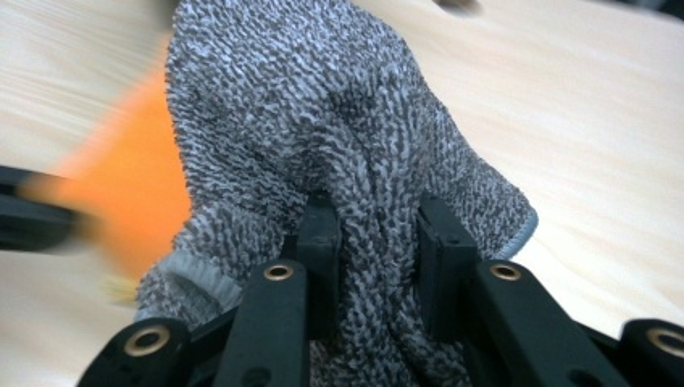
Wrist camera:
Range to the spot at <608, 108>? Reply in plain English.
It's 299 mm away.
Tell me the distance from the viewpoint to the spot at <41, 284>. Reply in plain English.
194 mm.
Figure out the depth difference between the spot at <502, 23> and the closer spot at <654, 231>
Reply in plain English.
That's about 127 mm.
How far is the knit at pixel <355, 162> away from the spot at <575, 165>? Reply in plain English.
Around 248 mm, point to point.
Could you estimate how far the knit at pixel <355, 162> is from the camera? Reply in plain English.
I'd say 87 mm.
